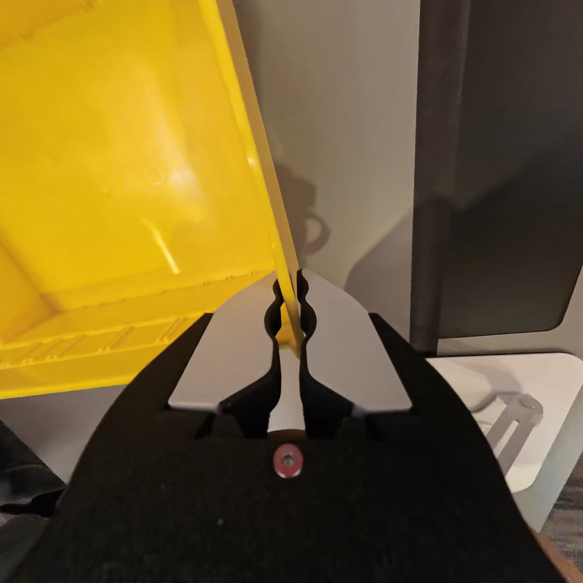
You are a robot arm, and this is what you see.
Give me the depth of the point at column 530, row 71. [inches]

5.5

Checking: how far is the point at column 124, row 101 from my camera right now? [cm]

16.2

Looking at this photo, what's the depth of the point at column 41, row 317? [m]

0.237

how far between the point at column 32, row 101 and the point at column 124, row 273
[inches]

5.0

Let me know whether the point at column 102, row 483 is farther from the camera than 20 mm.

Yes.

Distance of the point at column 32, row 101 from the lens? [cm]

16.6

